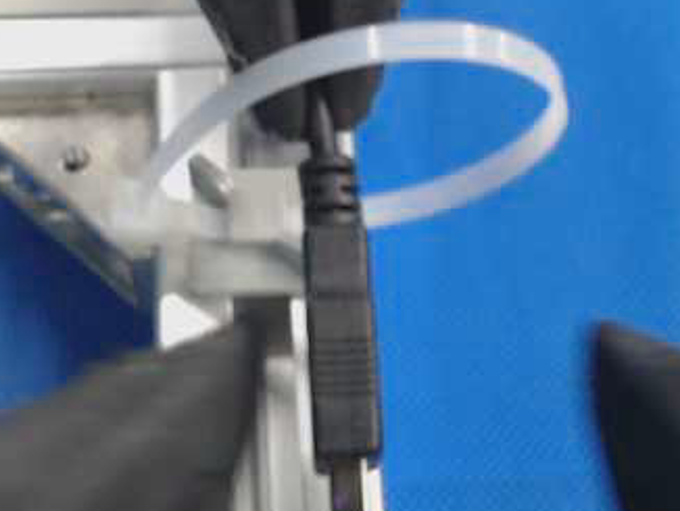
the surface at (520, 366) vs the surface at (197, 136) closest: the surface at (197, 136)
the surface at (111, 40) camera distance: 209 millimetres
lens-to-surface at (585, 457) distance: 211 millimetres
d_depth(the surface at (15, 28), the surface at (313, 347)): 51 millimetres
